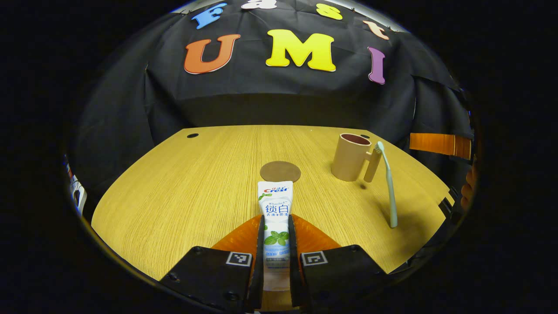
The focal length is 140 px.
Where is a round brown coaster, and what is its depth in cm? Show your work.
Position in the image: (277, 171)
Endpoints: (260, 171), (300, 171)
Size in the image = 300 − 260 = 40 px
Real size ≈ 9.2 cm
Distance = focal length × real size / size in the image = 140 × 9.2 / 40 = 32.2 cm
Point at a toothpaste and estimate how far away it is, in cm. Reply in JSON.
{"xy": [273, 191], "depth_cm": 16.8}
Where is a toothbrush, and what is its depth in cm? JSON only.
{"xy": [378, 148], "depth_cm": 19.8}
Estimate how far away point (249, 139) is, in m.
0.494
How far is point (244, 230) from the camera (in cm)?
11.1
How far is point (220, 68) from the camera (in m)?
0.468
